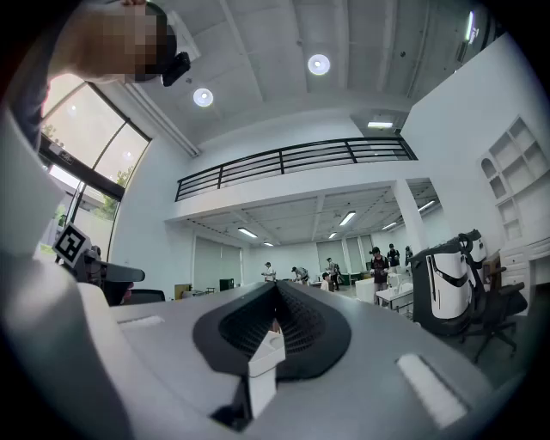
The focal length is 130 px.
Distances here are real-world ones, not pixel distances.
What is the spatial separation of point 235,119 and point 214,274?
5.442 m

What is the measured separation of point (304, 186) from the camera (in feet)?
6.930

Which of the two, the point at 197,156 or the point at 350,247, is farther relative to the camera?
the point at 350,247

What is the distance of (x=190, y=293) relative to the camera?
9.062ft

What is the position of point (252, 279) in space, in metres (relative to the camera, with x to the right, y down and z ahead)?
(-1.170, 2.963, 5.817)

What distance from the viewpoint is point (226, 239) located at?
5445 millimetres

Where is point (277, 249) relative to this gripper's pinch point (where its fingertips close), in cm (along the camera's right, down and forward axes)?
(3.3, 141.1, 578.7)

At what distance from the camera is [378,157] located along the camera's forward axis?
2260 millimetres

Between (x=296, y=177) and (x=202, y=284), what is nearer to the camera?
(x=296, y=177)

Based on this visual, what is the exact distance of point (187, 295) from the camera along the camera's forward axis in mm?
2721

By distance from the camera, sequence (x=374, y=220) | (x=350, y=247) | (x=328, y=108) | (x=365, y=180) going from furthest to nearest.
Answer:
1. (x=350, y=247)
2. (x=374, y=220)
3. (x=328, y=108)
4. (x=365, y=180)

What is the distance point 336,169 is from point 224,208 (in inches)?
86.81

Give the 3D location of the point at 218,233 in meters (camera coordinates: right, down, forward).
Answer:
(-2.380, 0.626, 5.042)

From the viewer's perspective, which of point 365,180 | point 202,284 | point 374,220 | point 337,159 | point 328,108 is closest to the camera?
point 365,180

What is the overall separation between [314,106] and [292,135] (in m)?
1.256

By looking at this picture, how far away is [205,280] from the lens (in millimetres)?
3874

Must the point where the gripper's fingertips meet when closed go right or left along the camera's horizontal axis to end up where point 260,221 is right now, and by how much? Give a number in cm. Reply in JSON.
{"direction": "left", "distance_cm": 47.3}

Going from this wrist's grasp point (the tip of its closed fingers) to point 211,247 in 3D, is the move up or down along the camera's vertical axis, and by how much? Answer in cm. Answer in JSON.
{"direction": "down", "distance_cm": 109.1}

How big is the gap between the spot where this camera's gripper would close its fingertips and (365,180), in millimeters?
2450

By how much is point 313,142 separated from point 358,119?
2.704 meters

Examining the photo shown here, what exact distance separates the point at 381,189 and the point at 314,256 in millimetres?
3775

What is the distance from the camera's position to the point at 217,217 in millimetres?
3518

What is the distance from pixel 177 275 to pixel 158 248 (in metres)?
0.902

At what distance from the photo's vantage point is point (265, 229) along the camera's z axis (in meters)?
4.676

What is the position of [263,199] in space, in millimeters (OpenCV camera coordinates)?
(-232, -323, 2249)

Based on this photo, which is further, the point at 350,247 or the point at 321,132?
the point at 350,247

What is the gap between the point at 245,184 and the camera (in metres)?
2.393
